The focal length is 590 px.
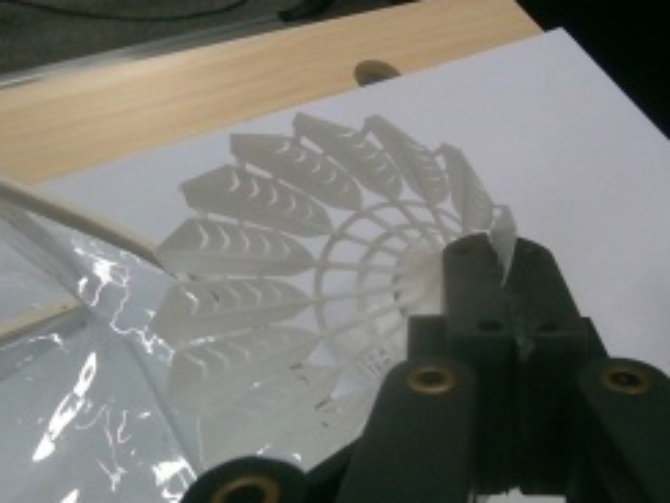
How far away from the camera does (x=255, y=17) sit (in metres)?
1.529

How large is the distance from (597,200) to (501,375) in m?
0.497

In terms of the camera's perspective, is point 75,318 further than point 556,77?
No

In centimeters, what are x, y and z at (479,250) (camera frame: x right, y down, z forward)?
(3.2, 0.0, 12.6)

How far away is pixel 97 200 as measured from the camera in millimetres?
416

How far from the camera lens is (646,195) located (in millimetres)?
537

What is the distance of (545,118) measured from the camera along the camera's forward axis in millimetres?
561

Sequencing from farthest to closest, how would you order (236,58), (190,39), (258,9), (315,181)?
1. (258,9)
2. (190,39)
3. (236,58)
4. (315,181)

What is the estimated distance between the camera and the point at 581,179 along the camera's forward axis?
529 mm

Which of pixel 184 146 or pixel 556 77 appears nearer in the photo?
pixel 184 146

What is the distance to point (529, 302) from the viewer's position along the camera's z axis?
8.9 cm

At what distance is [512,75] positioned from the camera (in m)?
0.583

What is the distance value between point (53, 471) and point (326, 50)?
1.348 feet

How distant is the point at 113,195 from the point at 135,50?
3.555 ft

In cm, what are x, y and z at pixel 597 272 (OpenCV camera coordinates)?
(22.3, 1.8, 47.7)

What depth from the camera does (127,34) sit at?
140.4cm

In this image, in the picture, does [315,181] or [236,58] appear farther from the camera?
[236,58]

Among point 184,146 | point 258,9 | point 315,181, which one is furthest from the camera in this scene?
point 258,9

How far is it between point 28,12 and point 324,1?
65.1cm

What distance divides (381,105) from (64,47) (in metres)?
1.070

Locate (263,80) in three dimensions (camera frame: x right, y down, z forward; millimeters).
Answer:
(-60, -150, 533)

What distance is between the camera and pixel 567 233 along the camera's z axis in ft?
1.609

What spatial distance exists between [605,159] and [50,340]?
485 mm
